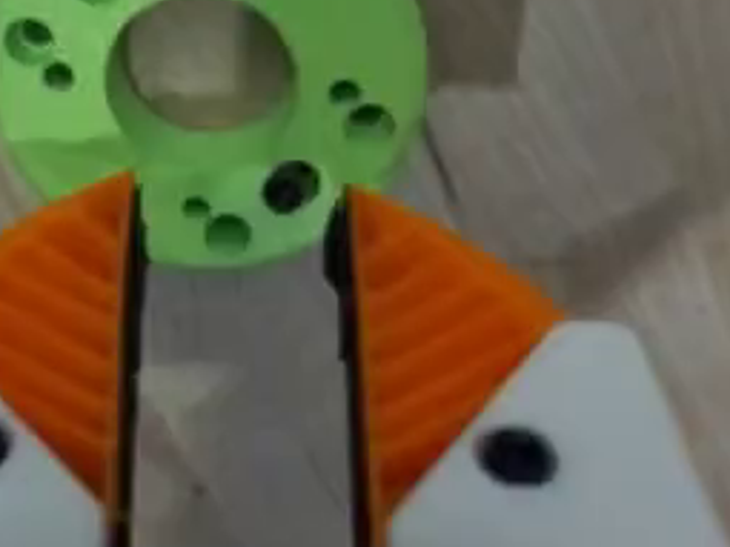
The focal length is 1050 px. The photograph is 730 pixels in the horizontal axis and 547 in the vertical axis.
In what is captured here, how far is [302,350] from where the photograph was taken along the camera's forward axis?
26.2 cm

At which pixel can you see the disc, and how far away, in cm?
(207, 52), 21.5 cm

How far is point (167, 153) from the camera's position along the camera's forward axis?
0.216m

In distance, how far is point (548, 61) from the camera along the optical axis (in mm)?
226

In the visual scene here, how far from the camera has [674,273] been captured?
257mm

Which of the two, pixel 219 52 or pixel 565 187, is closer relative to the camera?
pixel 219 52

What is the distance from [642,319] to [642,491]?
0.411 feet

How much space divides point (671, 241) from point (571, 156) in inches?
1.32

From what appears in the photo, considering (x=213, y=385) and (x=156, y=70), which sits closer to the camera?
(x=156, y=70)

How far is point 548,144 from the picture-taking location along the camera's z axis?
0.236m

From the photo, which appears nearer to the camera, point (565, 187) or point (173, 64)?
point (173, 64)

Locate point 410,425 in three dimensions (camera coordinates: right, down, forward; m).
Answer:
(0.006, 0.021, 0.152)

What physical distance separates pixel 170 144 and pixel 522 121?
77mm

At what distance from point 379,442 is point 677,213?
0.126 meters

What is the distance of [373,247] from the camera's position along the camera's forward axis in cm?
17.8

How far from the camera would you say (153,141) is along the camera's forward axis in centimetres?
21.7

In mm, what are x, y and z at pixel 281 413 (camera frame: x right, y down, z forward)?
(-22, 36, 272)

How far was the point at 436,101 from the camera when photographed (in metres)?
0.229
